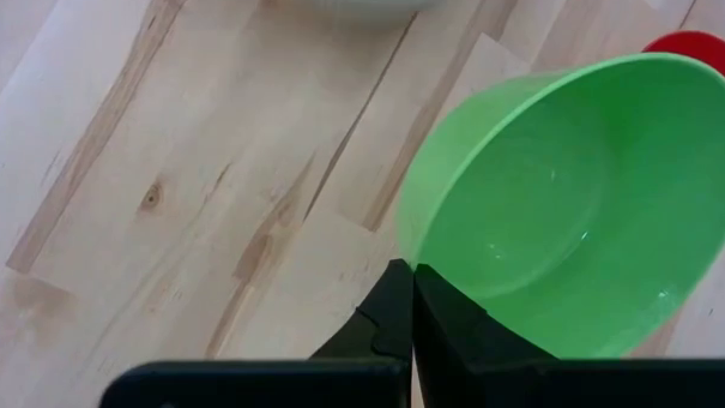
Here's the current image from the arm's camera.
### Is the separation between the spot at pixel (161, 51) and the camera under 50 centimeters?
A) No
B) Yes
B

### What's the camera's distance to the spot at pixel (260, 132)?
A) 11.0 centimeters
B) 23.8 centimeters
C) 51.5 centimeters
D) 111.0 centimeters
B

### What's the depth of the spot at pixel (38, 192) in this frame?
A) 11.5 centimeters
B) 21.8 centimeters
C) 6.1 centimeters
B

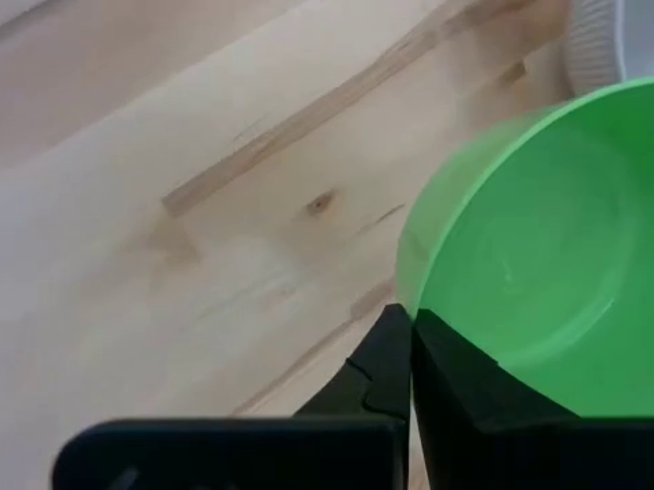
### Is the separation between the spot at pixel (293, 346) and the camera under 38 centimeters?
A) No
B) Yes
B

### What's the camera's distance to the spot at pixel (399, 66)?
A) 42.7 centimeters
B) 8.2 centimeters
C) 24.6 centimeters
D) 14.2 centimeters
C

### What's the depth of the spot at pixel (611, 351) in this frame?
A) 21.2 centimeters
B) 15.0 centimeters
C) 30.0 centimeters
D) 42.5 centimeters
B

